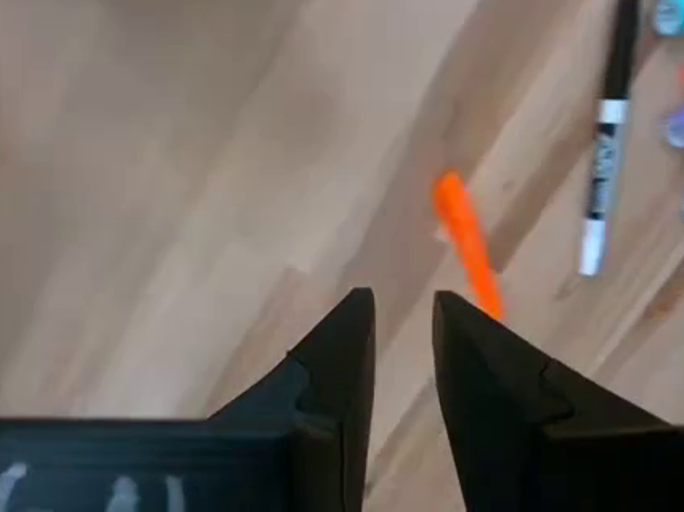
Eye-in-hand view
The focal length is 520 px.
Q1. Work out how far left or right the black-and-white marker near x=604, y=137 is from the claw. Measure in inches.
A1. right by 4.2

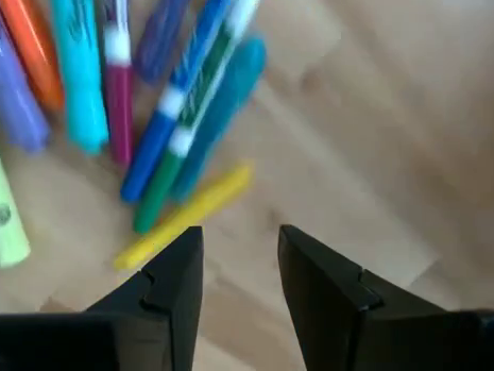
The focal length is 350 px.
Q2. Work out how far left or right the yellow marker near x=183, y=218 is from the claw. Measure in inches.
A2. left by 1.0

